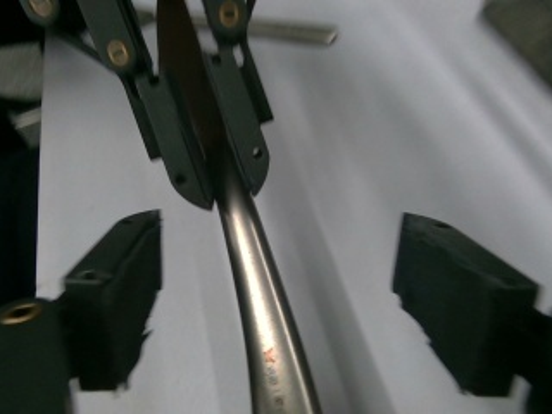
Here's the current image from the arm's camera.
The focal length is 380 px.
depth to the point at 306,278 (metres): 0.159
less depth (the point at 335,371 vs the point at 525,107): point at 335,371
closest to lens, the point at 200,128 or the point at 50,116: point at 200,128
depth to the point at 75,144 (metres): 0.214
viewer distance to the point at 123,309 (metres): 0.067
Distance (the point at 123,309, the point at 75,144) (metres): 0.182
